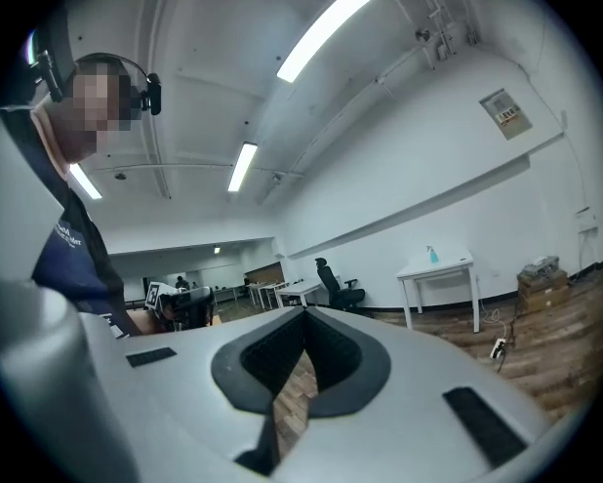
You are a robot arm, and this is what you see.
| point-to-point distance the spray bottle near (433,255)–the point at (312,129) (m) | 2.62 |
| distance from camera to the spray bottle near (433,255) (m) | 1.30 |
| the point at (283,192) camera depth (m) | 3.83 |
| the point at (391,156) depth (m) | 1.64 |
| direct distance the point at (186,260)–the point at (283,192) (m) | 4.59 |
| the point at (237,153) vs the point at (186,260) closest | point at (237,153) |
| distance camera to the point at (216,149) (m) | 2.17 |
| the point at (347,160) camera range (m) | 2.21 |
